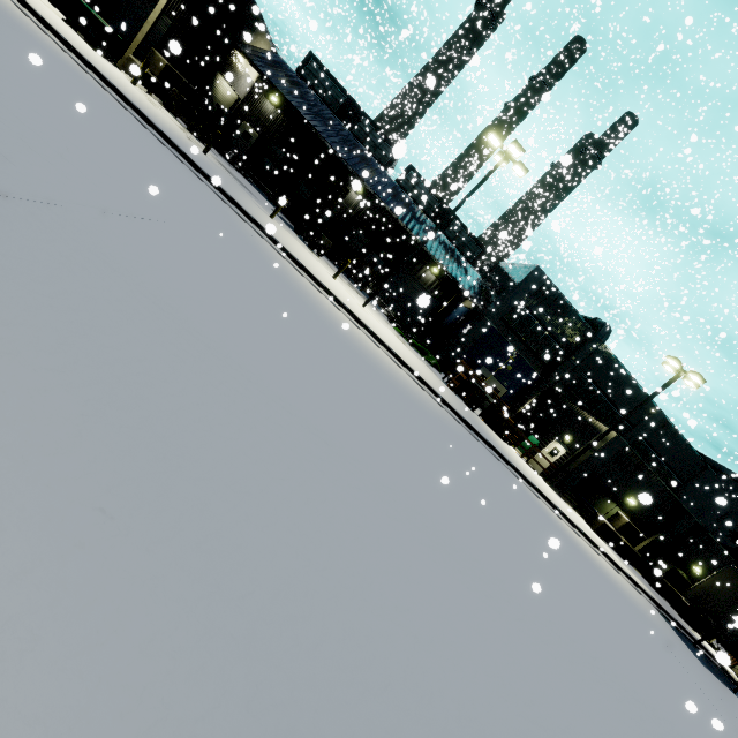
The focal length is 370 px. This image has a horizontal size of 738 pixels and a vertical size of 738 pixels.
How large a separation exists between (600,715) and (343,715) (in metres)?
4.96

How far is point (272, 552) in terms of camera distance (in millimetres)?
2807

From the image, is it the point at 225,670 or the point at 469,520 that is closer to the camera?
the point at 225,670

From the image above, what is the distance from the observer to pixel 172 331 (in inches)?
161

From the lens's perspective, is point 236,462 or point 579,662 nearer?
point 236,462

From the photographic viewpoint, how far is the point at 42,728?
4.50 ft

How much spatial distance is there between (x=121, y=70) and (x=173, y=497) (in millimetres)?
22650

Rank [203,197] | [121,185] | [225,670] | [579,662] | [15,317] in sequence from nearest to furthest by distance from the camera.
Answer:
[225,670] < [15,317] < [579,662] < [121,185] < [203,197]

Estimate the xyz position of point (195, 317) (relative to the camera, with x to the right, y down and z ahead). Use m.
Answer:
(-2.24, -0.66, 4.76)

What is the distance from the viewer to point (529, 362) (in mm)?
28625

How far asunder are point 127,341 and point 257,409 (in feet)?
4.72

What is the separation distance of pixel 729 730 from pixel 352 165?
102 feet

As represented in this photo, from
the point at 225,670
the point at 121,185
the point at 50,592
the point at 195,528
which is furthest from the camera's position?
the point at 121,185

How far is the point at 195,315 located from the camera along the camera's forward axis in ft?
15.8

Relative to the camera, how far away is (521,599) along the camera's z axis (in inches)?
236

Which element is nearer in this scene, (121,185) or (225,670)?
(225,670)

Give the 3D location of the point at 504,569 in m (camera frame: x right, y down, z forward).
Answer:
(2.37, 3.50, 6.46)

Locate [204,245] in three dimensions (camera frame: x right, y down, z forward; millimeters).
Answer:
(-3302, -2491, 7414)

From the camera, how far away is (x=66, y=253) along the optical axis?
3.69 metres

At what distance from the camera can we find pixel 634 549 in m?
22.8

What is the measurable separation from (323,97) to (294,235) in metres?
18.8

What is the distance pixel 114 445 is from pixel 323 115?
31.7 m

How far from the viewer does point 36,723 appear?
137cm
